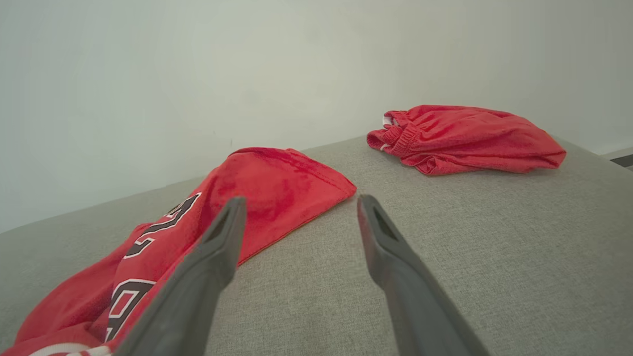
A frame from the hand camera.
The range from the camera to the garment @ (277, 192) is 11.8 in.
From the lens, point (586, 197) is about 9.7 in away.
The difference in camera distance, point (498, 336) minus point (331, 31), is -15.5 in.
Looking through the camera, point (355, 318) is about 7.5 in away.
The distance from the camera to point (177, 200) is 15.7 in.
